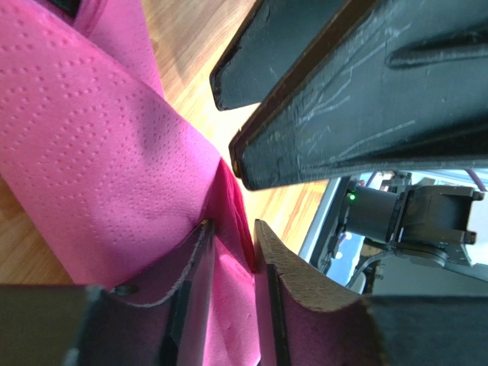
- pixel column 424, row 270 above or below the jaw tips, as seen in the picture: below
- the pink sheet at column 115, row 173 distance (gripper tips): 7.7 cm
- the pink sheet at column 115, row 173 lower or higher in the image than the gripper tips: higher
